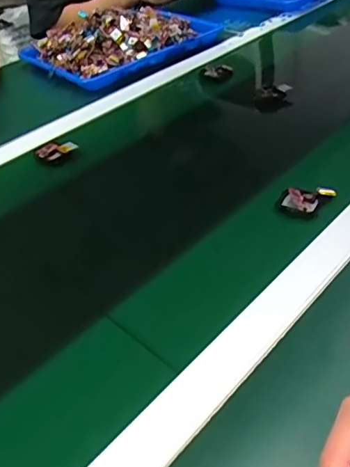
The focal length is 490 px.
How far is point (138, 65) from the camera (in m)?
0.905
